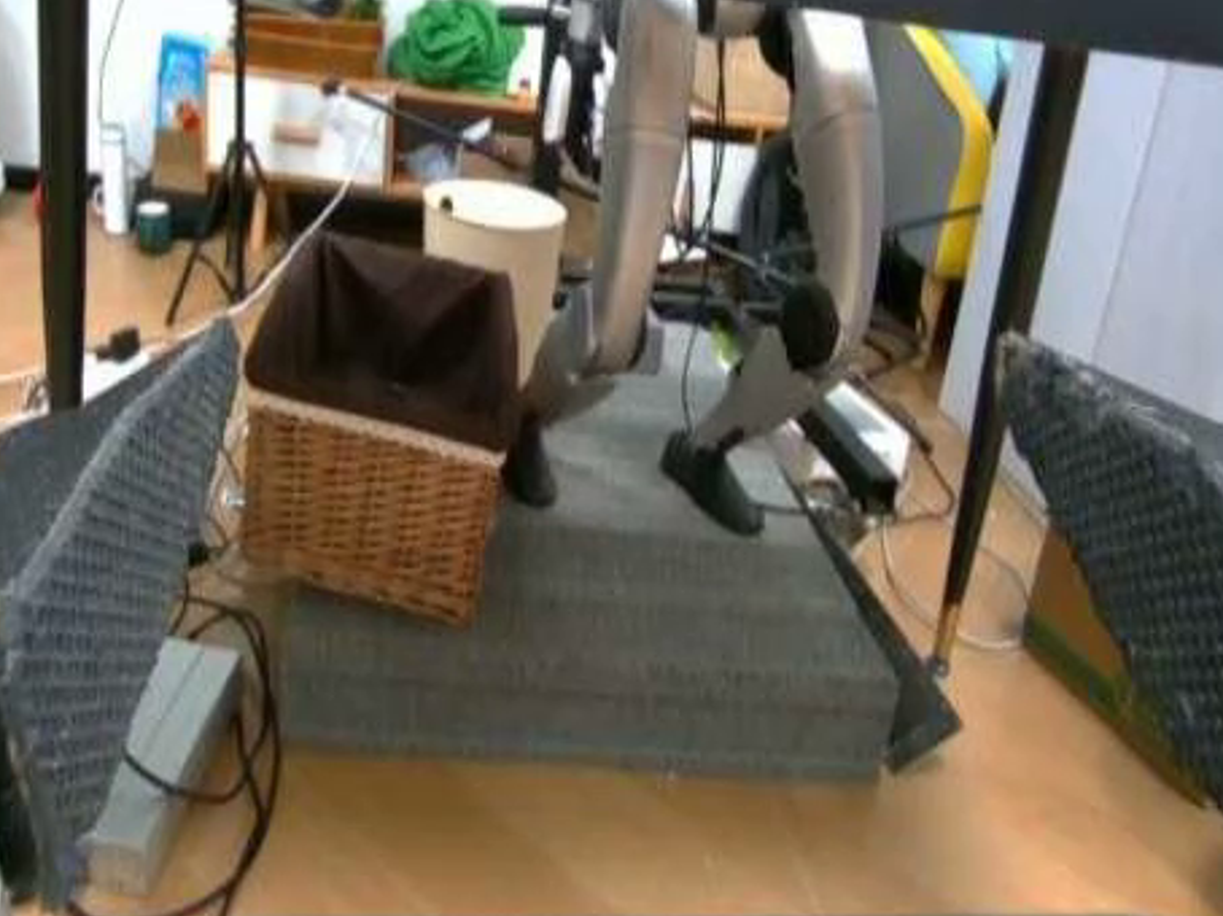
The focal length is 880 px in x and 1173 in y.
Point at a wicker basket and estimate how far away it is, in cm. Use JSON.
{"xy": [370, 507], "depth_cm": 103.2}
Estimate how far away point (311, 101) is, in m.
2.30
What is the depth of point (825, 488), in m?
1.53
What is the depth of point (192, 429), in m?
0.11
